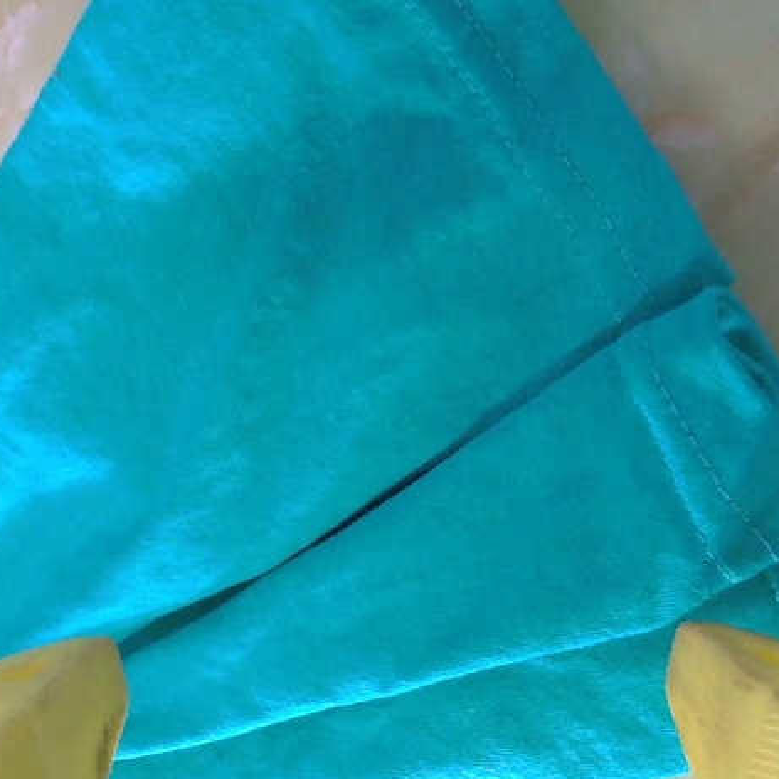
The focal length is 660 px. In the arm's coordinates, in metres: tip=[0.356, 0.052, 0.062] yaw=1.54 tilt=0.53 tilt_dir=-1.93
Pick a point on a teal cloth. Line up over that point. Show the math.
Teal cloth: at (332, 374)
Spot straight below the gripper: (476, 563)
Gap right in the image ≈ -0.033 m
Gap up in the image ≈ 0.032 m
Image right, in the arm's axes = (cos(yaw), sin(yaw)) = (cos(1.54), sin(1.54)) = (0.031, 1.000)
Image up, in the arm's axes = (-sin(yaw), cos(yaw)) = (-1.000, 0.031)
Move = gap right × image right + gap up × image up = -0.033 × (0.031, 1.000) + 0.032 × (-1.000, 0.031) = (-0.033, -0.032) m
Target = tip + move = (0.356, 0.052) + (-0.033, -0.032) = (0.323, 0.020) m
Length of the move = √((-0.033)² + (-0.032)²) = 0.046 m
Lined up already (within 0.02 m)? 0.046 ≥ 0.02, so no
